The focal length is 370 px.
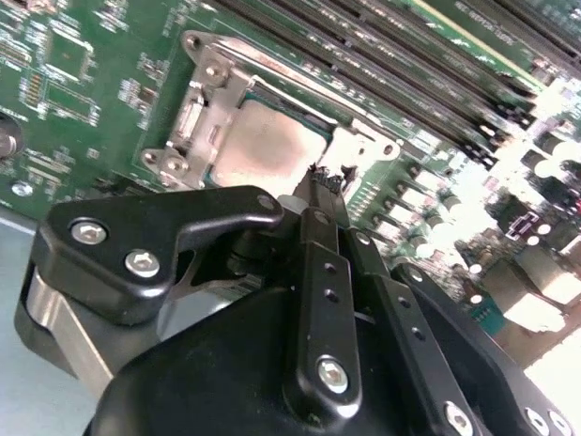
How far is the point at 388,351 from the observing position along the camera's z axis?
8.1 centimetres

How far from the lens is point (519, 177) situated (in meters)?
0.175

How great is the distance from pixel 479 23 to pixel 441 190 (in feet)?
0.236

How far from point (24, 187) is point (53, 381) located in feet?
0.534

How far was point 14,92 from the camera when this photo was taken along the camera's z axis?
0.160m

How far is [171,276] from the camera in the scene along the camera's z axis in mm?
73

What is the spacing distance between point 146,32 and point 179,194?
0.292 ft

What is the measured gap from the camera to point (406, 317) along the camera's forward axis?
0.087 meters

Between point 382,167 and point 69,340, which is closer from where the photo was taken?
point 69,340

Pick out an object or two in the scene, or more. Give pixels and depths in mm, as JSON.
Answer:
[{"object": "cpu", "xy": [267, 147], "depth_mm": 161}]

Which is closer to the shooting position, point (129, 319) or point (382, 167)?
point (129, 319)

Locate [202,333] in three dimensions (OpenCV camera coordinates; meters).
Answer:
(-0.016, 0.021, 0.068)

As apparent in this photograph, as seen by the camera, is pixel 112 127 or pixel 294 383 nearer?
pixel 294 383

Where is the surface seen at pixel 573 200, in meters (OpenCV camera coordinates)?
(0.125, -0.008, 0.163)

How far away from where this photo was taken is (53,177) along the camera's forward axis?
180 mm

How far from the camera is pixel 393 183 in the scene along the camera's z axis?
17.8 cm

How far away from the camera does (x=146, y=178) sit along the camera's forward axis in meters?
0.179

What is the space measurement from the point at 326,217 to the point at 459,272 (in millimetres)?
116
